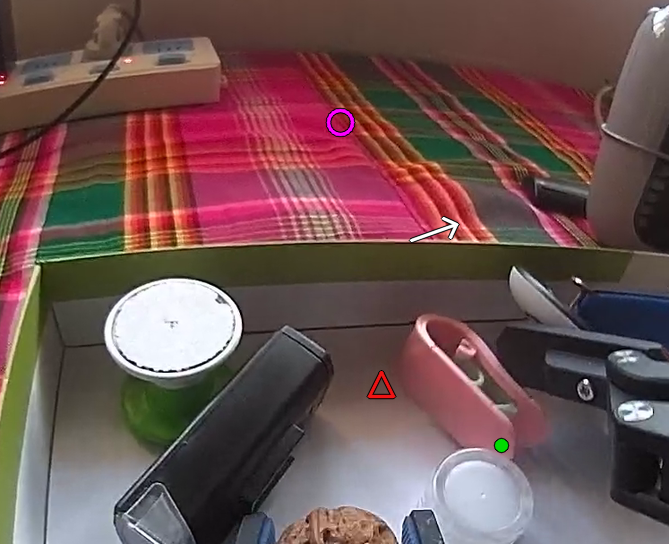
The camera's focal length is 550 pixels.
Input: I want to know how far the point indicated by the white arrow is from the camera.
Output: 24.8 cm.
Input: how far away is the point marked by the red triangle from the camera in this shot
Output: 16.5 cm.
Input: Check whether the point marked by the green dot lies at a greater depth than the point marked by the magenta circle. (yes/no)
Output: No.
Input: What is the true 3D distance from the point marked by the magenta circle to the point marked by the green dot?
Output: 23.5 cm.
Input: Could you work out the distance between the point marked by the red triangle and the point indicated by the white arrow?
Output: 10.9 cm.
